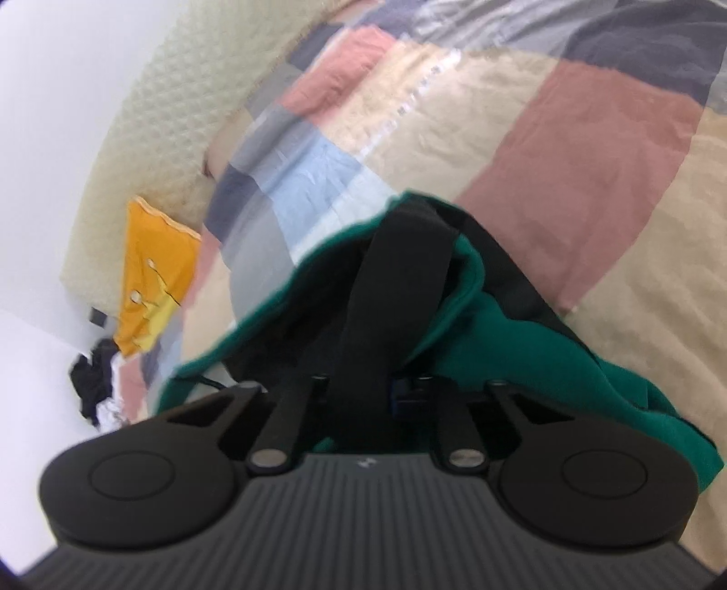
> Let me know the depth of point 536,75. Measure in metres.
0.279 metres
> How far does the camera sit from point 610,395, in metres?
0.106 metres
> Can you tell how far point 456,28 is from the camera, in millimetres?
429 millimetres
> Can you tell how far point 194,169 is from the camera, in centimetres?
89.5 centimetres
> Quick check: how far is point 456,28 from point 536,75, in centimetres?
25.2 centimetres
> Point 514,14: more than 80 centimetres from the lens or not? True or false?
False
